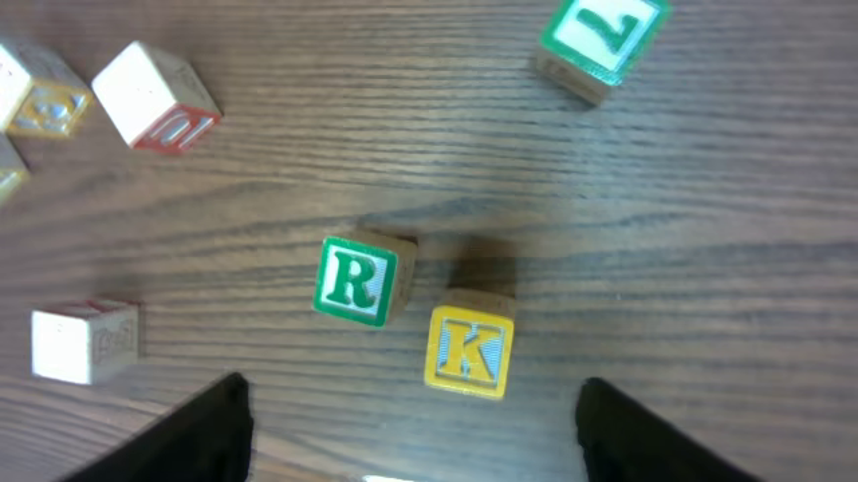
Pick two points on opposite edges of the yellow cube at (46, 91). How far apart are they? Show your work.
Actual size ≈ 4.1 cm
Edge pixels: (46, 48), (46, 135)
Size in the image = 135 − 48 = 87 px
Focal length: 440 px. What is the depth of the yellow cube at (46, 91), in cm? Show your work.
Distance from the camera = focal length × actual size ÷ size in the image = 440 × 4.1 ÷ 87 = 20.7 cm
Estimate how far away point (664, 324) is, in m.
0.168
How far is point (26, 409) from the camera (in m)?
0.244
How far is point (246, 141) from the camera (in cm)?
19.8
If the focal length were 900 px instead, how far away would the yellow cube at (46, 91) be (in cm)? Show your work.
Distance from the camera = focal length × actual size ÷ size in the image = 900 × 4.1 ÷ 87 = 42.4 cm
